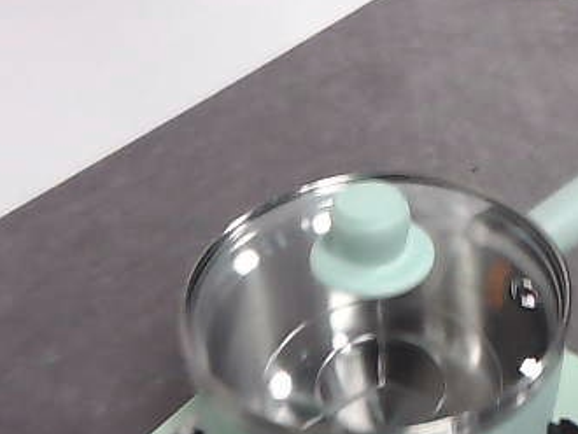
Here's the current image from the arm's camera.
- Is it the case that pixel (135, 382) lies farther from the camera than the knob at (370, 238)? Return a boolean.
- true
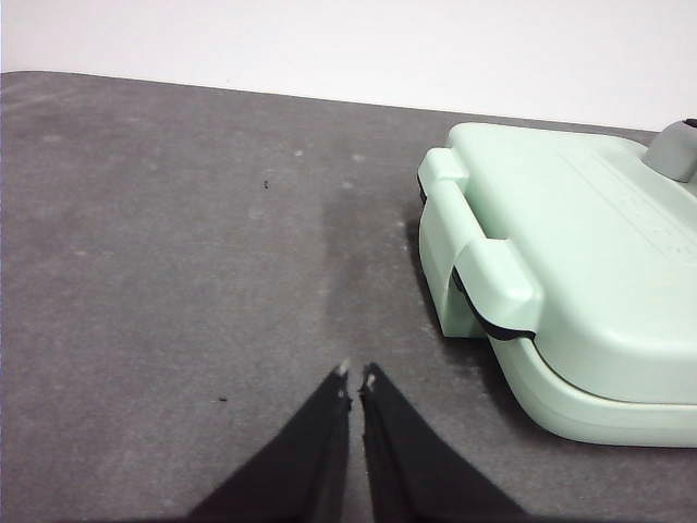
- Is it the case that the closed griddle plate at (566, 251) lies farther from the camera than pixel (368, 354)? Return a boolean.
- false
